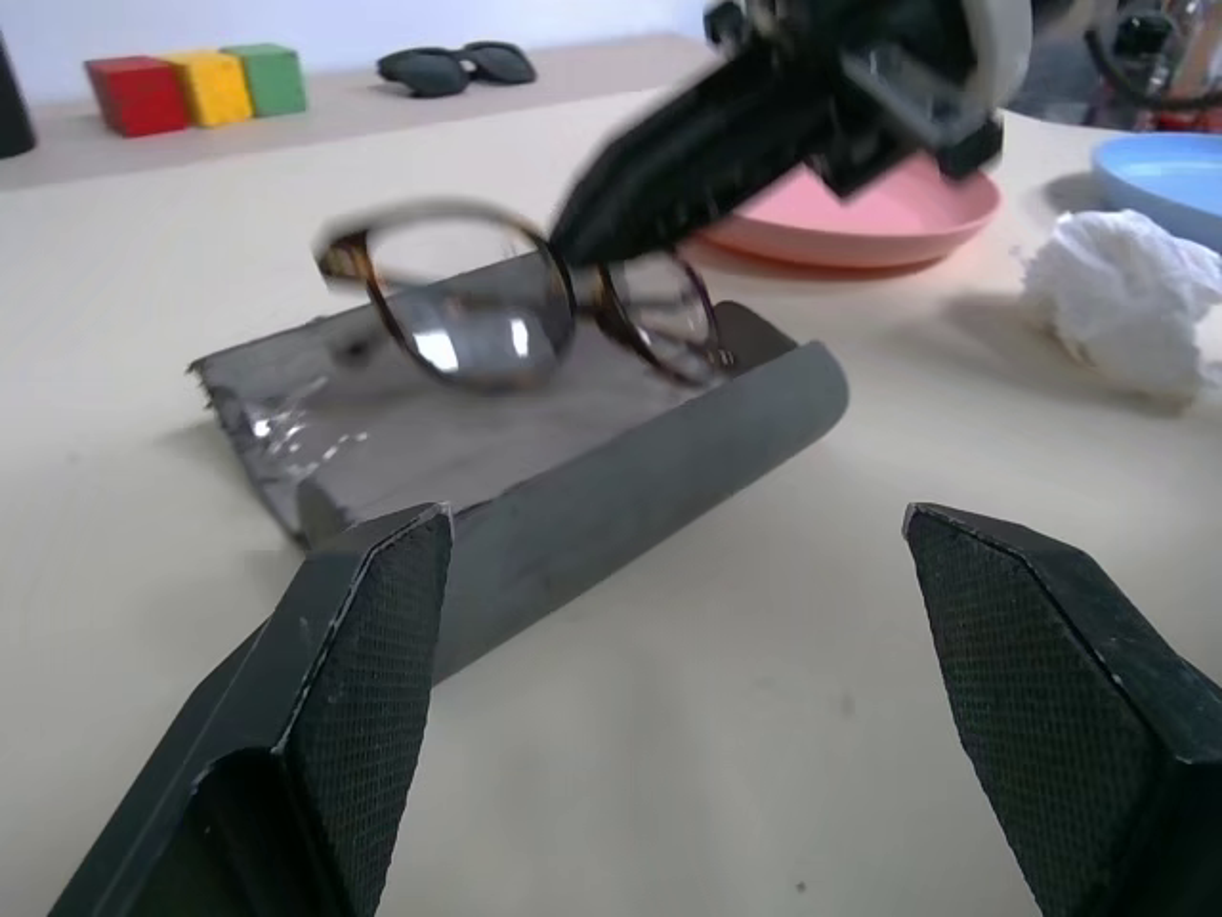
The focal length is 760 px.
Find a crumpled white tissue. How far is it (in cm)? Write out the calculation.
Position in the image: (1127, 287)
Opposite edges: (1123, 213), (1123, 388)
Size in the image = 388 - 213 = 175 px
True size ≈ 6.7 cm
Distance from the camera = focal length · true size / size in the image = 760 · 6.7 / 175 = 29.1 cm
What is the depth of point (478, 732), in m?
0.15
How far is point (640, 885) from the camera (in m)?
0.13
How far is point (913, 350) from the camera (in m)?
0.29
